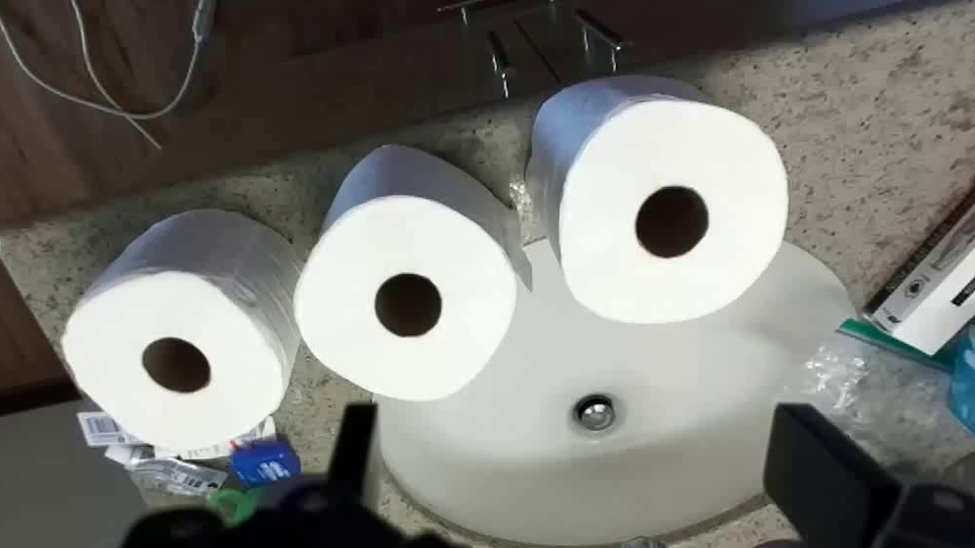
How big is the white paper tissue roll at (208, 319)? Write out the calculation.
Actual size ≈ 16.8 cm
Endpoints: (116, 420), (283, 238)
Size in the image = √((283 − 116)² + (420 − 238)²) = 247 px
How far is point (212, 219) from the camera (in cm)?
50.2
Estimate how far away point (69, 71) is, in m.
1.318
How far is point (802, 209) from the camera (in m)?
0.528
